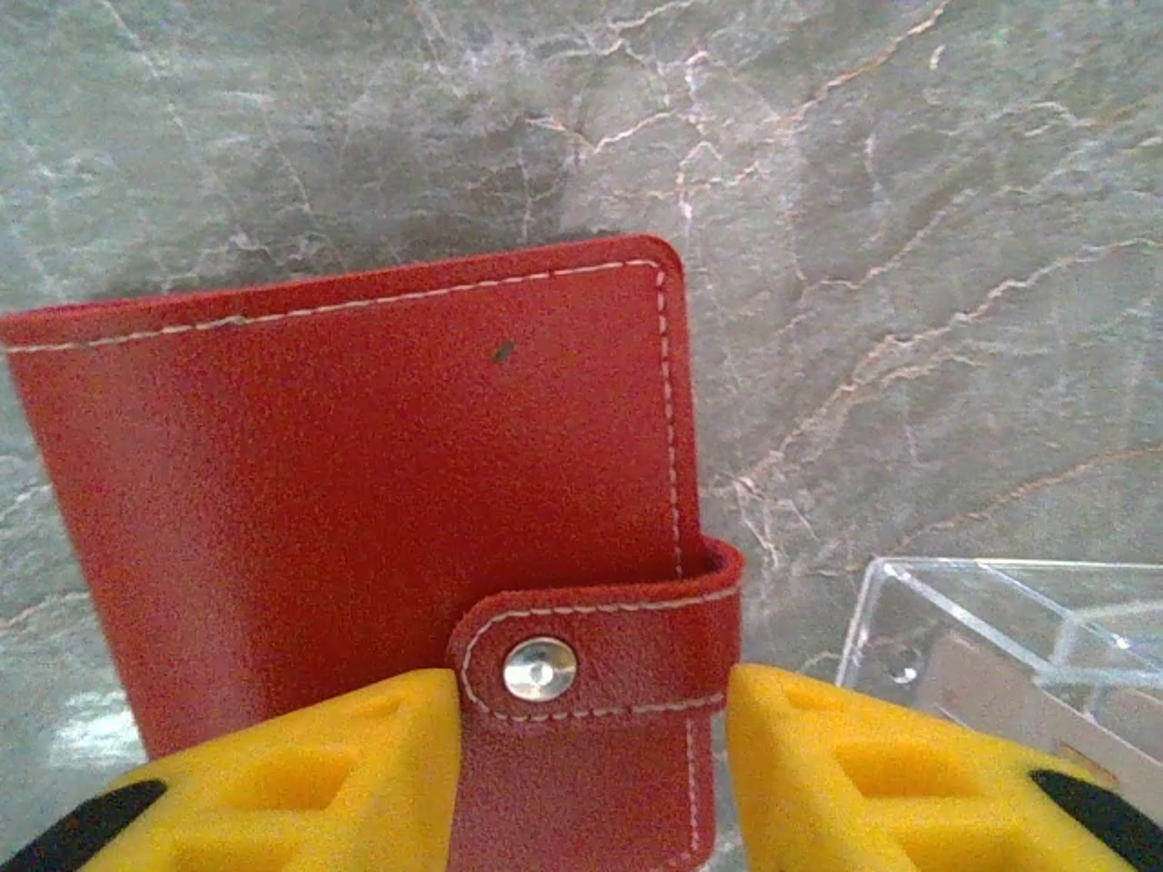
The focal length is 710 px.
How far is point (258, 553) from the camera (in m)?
0.08
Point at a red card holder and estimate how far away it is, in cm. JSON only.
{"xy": [333, 485], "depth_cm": 8.2}
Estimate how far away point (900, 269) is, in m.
0.10
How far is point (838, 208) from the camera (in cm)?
10.0
